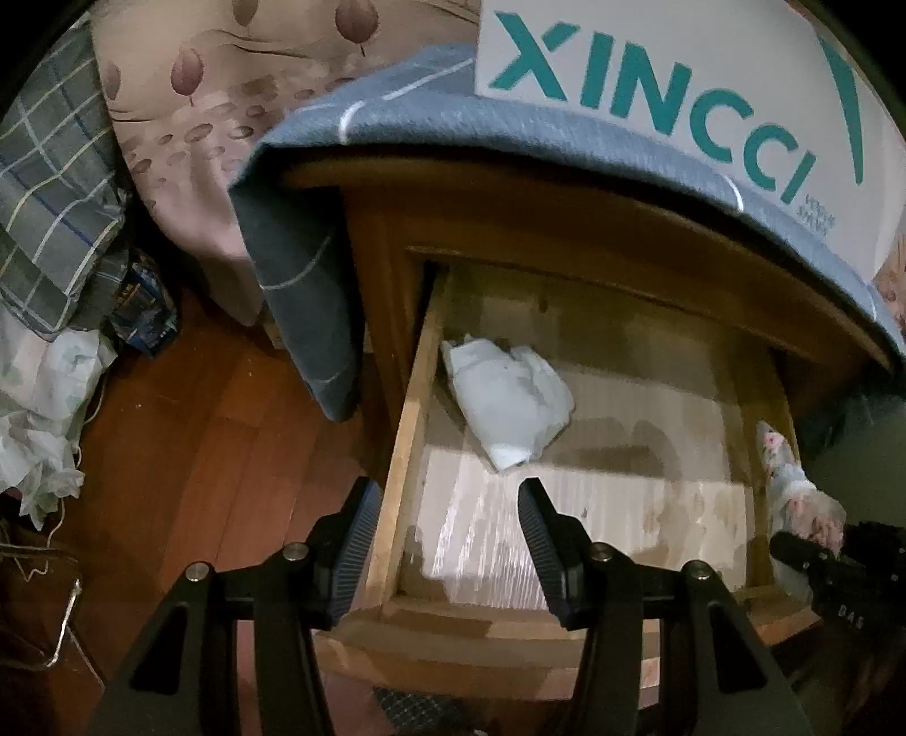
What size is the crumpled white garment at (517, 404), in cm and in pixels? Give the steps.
Physical span ≈ 9.7 cm
Opposite edges: (484, 338), (541, 453)
Span in the image = √((541 - 484)² + (453 - 338)²) = 128 px
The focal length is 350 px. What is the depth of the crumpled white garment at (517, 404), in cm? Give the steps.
Distance from the camera = focal length × physical span / span in the image = 350 × 9.7 / 128 = 26.5 cm
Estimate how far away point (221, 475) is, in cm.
48.9
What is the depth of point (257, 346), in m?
0.61
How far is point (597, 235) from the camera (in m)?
0.14
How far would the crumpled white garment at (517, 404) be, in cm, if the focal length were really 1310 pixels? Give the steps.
Distance from the camera = focal length × physical span / span in the image = 1310 × 9.7 / 128 = 99.3 cm
